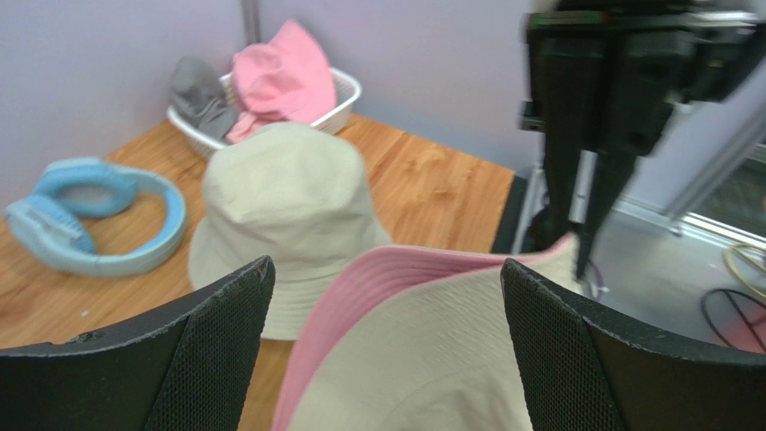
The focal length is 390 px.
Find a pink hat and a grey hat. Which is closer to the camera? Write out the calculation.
Pink hat: pixel (280, 70), depth ≈ 78.8 cm
Grey hat: pixel (198, 93), depth ≈ 69.5 cm
Compare the depths: 69.5 < 78.8
Closer: grey hat
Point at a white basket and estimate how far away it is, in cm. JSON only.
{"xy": [331, 123], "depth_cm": 78.1}
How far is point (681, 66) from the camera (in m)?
0.146
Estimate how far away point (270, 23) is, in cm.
90.9
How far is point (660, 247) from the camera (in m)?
0.745
